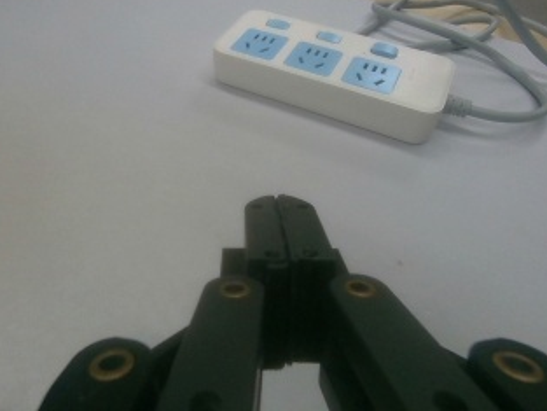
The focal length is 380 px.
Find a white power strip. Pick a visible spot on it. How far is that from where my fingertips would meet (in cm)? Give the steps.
Where the fingertips would meet: pixel (272, 223), depth ≈ 11.2 cm
White power strip: pixel (336, 74), depth ≈ 25.7 cm
Forward = object depth − fingertip depth = 25.7 − 11.2 = 14.5 cm
Right of the fingertips ≈ 5.5 cm
Down from the fingertips ≈ -9.2 cm
Distance = √(forward² + right² + down²) = √(14.5² + 5.5² + (-9.2)²) = 18.0 cm
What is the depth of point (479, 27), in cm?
36.5
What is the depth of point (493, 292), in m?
0.192
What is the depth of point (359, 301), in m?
0.068
